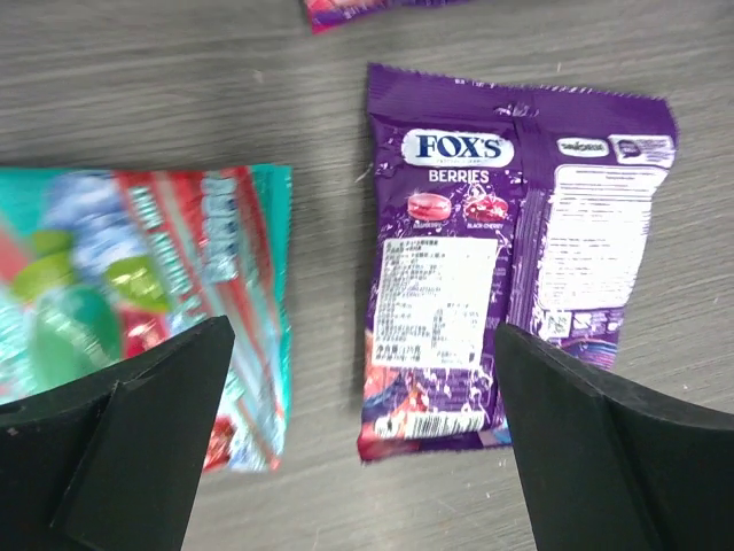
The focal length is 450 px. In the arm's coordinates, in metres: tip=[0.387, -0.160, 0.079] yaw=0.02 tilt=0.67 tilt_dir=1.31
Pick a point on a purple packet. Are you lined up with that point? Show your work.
Purple packet: pixel (470, 152)
Going straight down, the gripper lands at: (335, 285)
Gap right in the image ≈ 0.052 m
Gap up in the image ≈ 0.058 m
Image right, in the arm's axes = (cos(yaw), sin(yaw)) = (cos(0.02), sin(0.02)) = (1.000, 0.020)
Image up, in the arm's axes = (-sin(yaw), cos(yaw)) = (-0.020, 1.000)
Move = gap right * image right + gap up * image up = 0.052 * (1.000, 0.020) + 0.058 * (-0.020, 1.000) = (0.051, 0.059) m
Target = tip + move = (0.387, -0.160) + (0.051, 0.059) = (0.438, -0.101) m
Distance to move = sqrt(0.051^2 + 0.059^2) = 0.078 m
Lined up (within 0.02 m)? 0.078 >= 0.02, so no
